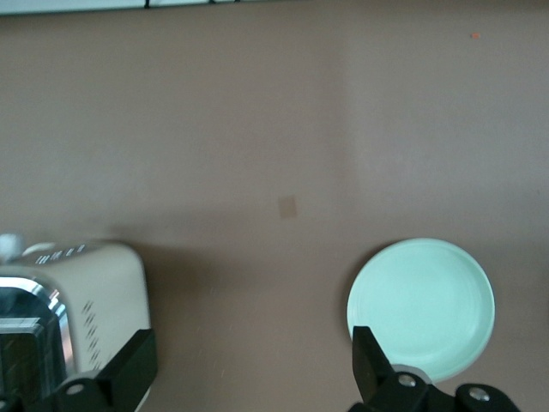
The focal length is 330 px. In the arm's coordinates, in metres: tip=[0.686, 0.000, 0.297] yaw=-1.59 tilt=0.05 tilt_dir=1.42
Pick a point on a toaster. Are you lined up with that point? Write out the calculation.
Toaster: pixel (73, 299)
Where the gripper would land: (280, 235)
Offset right in the image ~ -0.197 m
Offset up in the image ~ -0.036 m
Image right, in the arm's axes = (cos(yaw), sin(yaw)) = (cos(-1.59), sin(-1.59)) = (-0.019, -1.000)
Image up, in the arm's axes = (-sin(yaw), cos(yaw)) = (1.000, -0.019)
Move = offset right * image right + offset up * image up = -0.197 * (-0.019, -1.000) + (-0.036) * (1.000, -0.019) = (-0.032, 0.198) m
Goal = tip + move = (0.686, 0.000) + (-0.032, 0.198) = (0.654, 0.198) m
Distance to move = sqrt((-0.032)**2 + 0.198**2) = 0.201 m
Lined up (within 0.02 m)? 0.201 >= 0.02, so no
